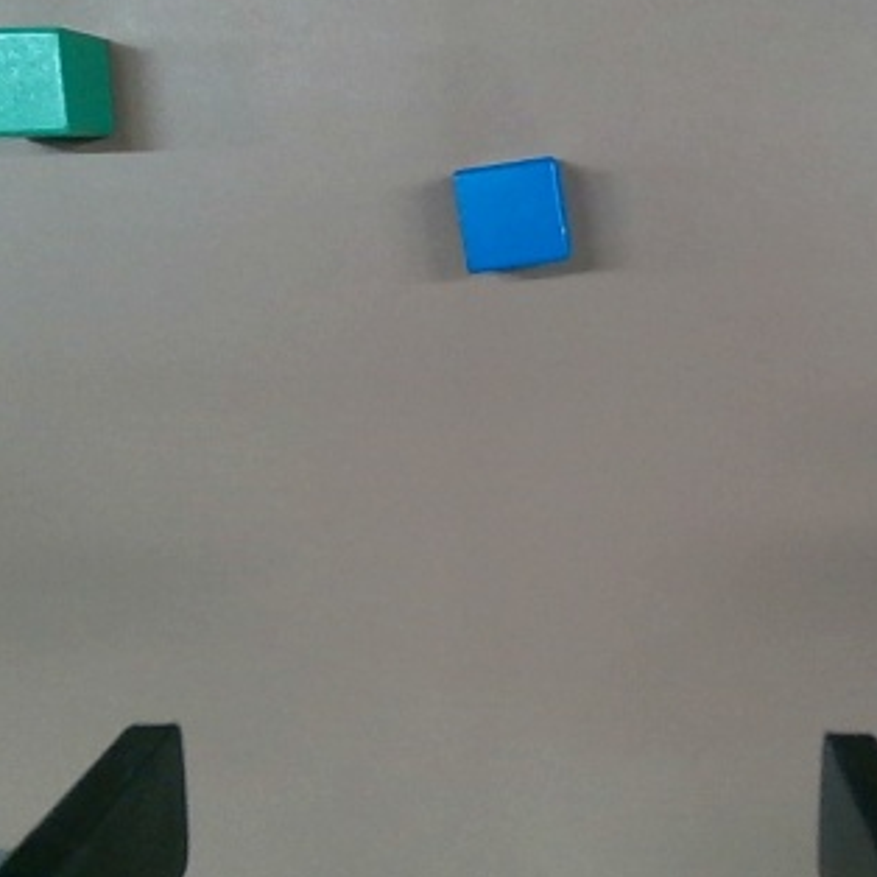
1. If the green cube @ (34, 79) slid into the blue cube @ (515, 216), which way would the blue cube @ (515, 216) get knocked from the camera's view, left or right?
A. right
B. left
A
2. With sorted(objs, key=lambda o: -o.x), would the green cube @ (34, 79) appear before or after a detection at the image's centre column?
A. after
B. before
A
